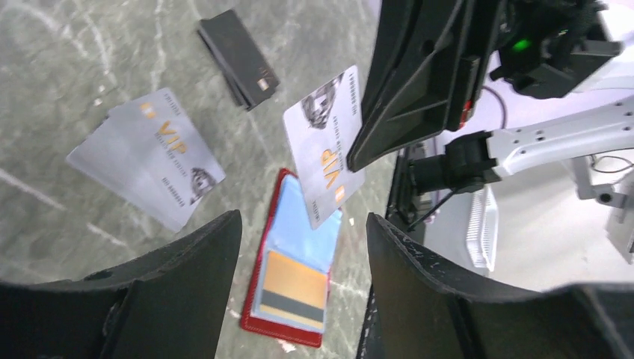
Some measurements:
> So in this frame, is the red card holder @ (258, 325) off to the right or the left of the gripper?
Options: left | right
left
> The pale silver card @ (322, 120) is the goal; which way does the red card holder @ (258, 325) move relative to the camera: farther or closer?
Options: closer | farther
closer
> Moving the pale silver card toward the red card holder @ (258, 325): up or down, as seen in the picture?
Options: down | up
down
